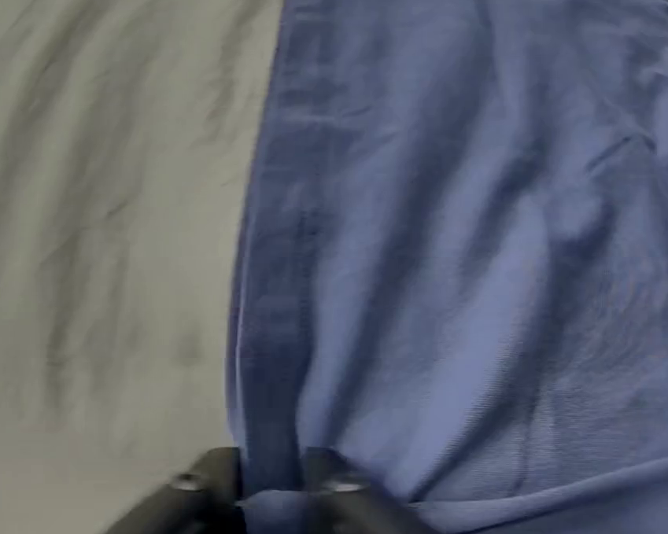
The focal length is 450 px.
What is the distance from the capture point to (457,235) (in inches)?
5.69

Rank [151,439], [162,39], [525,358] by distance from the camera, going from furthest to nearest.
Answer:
[162,39]
[525,358]
[151,439]

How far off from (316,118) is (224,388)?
9.8 centimetres

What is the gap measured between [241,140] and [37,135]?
82mm

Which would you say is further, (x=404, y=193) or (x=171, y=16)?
(x=171, y=16)

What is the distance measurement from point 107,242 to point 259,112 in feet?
0.23

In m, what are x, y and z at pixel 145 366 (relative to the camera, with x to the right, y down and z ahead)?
(-0.052, 0.028, 0.116)

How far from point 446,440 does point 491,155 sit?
0.10 metres

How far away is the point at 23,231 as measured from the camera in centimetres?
12.6

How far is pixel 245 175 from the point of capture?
0.14 metres

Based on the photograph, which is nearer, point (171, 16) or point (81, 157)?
point (81, 157)

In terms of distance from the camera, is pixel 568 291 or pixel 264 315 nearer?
pixel 264 315

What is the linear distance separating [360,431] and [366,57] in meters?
0.14

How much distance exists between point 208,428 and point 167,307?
1.45 inches

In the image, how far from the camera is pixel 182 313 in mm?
123

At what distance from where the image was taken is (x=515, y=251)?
5.66 inches

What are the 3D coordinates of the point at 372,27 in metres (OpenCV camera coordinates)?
(0.020, -0.106, 0.182)

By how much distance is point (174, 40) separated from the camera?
0.550 ft

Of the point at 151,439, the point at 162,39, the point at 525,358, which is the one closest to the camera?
the point at 151,439

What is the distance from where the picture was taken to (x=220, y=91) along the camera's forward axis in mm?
157

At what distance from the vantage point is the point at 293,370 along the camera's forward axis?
4.72 inches

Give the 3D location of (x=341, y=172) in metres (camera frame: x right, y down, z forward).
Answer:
(0.003, -0.031, 0.147)

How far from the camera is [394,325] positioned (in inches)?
5.22
